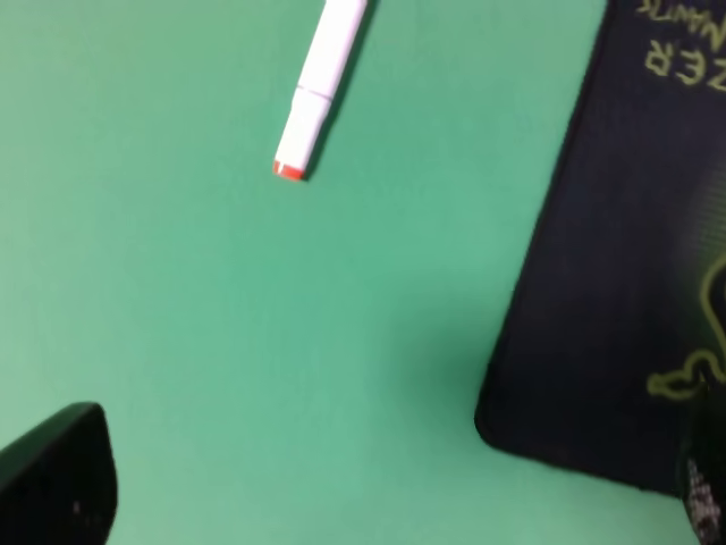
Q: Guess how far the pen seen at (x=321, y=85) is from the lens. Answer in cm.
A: 28.2
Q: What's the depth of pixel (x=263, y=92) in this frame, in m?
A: 0.296
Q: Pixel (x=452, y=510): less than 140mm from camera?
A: no
